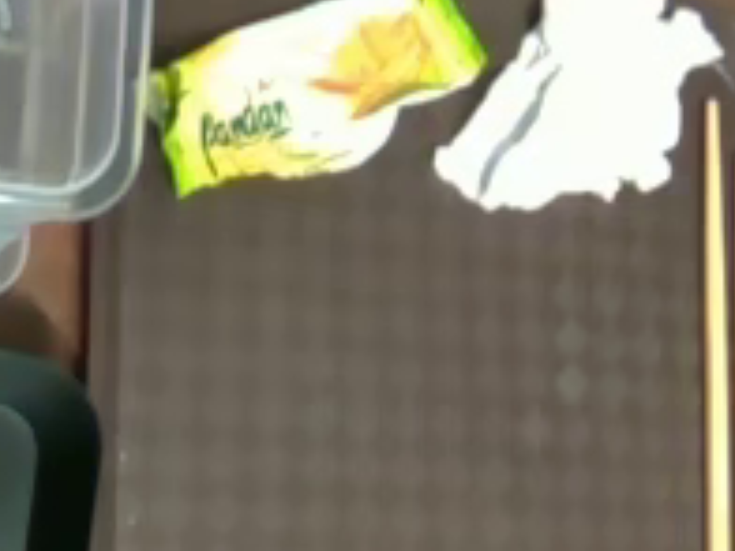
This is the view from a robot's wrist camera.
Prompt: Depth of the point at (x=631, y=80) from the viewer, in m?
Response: 0.497m.

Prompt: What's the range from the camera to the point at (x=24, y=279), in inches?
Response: 15.4in.

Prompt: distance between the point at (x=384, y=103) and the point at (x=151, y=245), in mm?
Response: 103mm.

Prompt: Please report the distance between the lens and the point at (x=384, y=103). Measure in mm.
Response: 460mm.

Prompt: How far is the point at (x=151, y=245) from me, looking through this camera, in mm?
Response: 417mm.

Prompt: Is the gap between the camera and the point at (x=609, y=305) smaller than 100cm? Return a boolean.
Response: True

